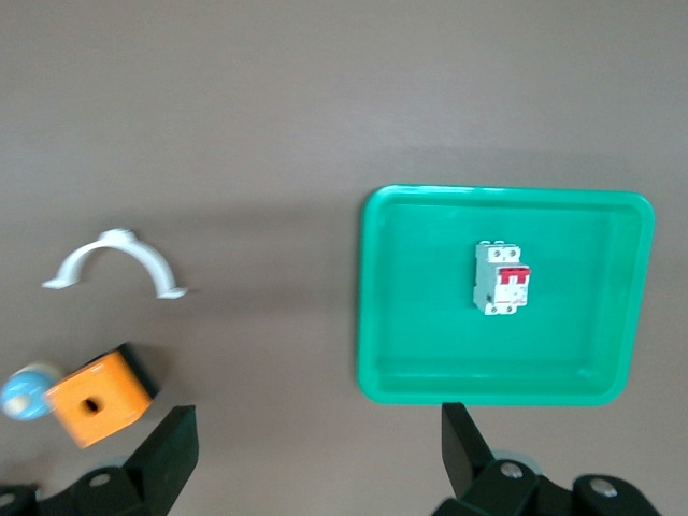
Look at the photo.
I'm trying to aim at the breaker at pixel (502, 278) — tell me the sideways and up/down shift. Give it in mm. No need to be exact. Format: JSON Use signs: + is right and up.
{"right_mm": 177, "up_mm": 8}
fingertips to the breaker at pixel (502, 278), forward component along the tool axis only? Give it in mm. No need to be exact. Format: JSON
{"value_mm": 273}
